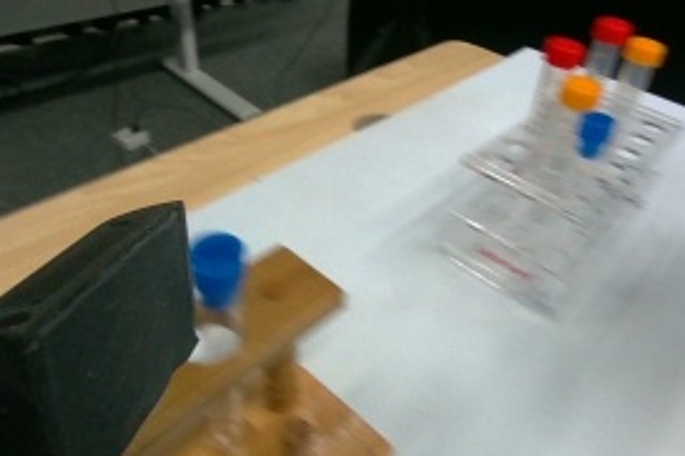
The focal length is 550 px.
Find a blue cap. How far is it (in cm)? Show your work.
Position in the image: (217, 249)
Endpoints: (218, 234), (218, 309)
Span in pixels = 309 - 234 = 75 px
Physical span ≈ 2.2 cm
Depth = focal length · physical span / span in pixels = 550 · 2.2 / 75 = 16.1 cm
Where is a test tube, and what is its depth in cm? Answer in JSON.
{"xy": [613, 28], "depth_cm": 34.6}
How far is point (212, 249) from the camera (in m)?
0.15
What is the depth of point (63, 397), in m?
0.06
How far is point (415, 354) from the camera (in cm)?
28.4
